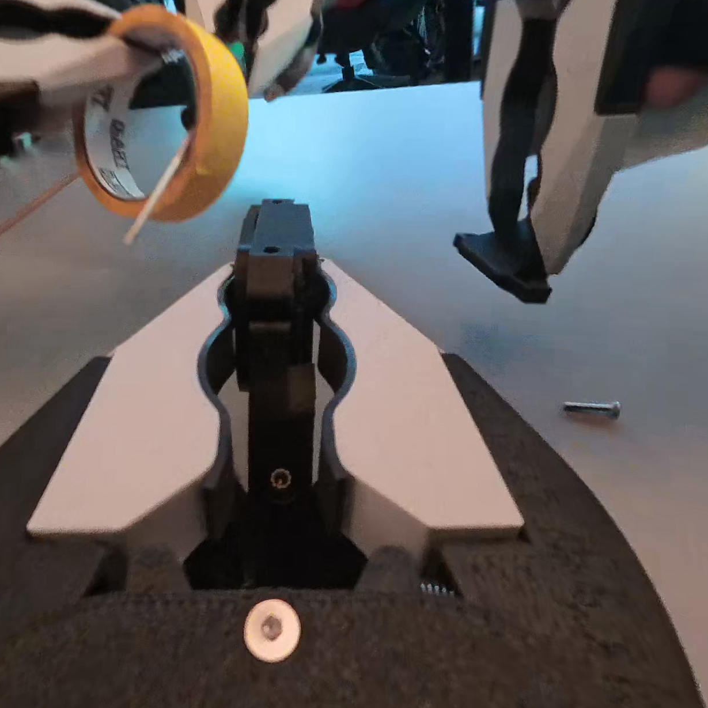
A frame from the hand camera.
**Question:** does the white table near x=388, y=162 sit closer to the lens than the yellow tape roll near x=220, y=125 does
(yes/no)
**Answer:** no

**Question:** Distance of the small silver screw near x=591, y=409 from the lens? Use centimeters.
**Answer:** 20.7cm

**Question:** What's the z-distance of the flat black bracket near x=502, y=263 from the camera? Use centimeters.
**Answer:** 20.4cm

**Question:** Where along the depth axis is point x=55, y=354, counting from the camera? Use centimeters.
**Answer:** 26.6cm

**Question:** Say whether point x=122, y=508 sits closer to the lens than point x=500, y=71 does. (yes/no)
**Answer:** yes

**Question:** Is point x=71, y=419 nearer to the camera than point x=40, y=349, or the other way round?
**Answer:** point x=71, y=419

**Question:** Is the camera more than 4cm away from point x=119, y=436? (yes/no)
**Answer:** yes

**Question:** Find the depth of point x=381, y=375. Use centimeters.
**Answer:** 9.2cm

